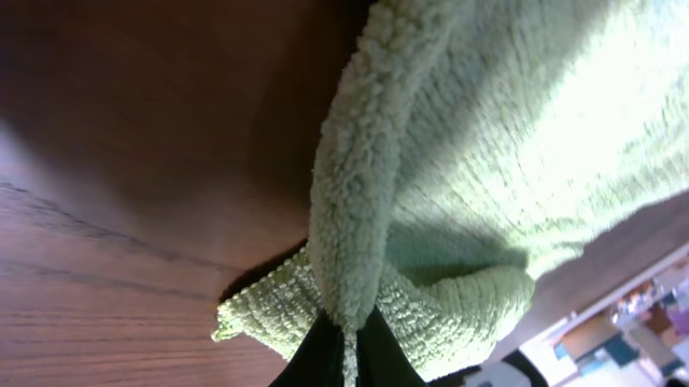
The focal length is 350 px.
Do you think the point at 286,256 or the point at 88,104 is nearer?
the point at 88,104

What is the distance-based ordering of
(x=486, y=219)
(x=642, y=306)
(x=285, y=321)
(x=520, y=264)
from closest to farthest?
(x=285, y=321)
(x=486, y=219)
(x=520, y=264)
(x=642, y=306)

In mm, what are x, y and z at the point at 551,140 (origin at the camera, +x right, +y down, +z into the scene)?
(69, -18, 118)

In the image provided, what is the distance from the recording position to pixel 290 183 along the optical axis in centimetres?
8.2

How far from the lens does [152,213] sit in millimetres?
71

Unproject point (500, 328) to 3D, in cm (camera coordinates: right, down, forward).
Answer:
(6.7, 5.8, 15.1)

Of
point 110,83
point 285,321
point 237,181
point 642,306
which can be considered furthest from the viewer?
point 642,306

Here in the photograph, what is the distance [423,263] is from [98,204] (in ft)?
0.383

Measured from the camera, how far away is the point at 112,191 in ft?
0.206

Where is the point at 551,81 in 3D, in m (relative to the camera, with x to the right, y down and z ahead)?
(0.055, -0.031, 0.094)

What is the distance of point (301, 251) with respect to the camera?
0.337 feet

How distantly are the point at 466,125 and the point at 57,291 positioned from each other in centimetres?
10.3

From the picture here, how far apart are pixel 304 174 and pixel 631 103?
4.72 inches

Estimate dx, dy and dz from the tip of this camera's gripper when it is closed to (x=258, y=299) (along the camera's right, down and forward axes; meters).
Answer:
(-0.025, -0.003, 0.006)

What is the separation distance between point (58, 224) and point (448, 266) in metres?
0.141

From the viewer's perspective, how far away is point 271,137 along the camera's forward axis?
70 mm

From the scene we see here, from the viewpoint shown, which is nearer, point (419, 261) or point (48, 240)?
point (48, 240)

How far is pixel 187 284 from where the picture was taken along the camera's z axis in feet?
0.302

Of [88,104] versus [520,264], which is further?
[520,264]

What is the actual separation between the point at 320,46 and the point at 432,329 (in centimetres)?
10.4

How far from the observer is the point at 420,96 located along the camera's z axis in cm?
7.7

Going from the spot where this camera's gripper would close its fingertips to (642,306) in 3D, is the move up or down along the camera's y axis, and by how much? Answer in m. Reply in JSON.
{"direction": "down", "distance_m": 0.309}

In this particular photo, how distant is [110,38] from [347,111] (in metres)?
0.039

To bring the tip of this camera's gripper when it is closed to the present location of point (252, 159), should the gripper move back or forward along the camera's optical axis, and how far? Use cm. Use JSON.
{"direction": "back", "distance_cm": 2.3}

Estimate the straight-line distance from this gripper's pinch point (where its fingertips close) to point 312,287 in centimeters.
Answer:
1.2

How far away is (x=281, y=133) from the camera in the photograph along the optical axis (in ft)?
0.231

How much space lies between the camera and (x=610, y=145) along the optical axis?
0.141m
